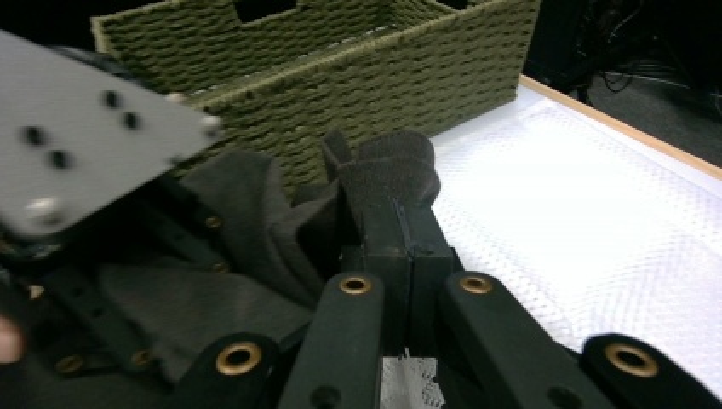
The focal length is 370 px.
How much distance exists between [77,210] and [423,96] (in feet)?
0.99

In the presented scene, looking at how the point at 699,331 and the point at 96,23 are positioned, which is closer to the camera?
the point at 699,331

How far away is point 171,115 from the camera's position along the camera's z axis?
0.372 ft

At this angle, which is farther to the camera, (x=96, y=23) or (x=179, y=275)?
(x=96, y=23)

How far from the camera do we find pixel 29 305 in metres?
0.12

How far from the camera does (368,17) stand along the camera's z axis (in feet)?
1.79

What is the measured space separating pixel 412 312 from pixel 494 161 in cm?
30.5

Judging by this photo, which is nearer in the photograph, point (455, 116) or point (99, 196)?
point (99, 196)

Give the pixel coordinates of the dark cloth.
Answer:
[387, 176]

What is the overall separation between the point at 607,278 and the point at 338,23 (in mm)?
457

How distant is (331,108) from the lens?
0.993ft

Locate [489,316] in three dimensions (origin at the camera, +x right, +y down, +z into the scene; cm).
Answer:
(2.2, 1.9, 6.2)

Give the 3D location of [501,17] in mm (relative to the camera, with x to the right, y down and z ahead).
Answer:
(129, -170, 337)

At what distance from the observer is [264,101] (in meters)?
0.27

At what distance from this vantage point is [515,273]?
0.27 metres

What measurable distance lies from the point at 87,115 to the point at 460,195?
0.927 feet

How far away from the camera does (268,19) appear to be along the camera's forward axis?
47.6cm

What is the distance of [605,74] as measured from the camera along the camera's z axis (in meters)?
1.61
